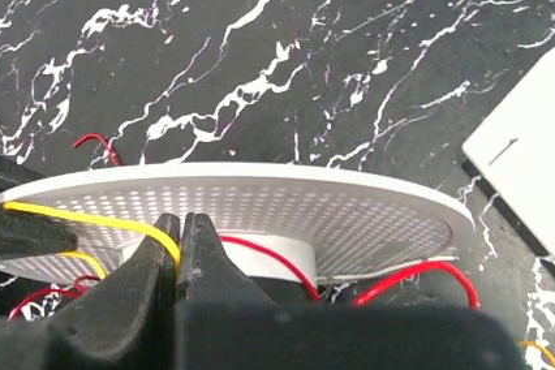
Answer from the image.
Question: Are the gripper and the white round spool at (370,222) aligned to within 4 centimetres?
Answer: No.

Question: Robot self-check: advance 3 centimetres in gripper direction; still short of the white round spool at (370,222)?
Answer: No.

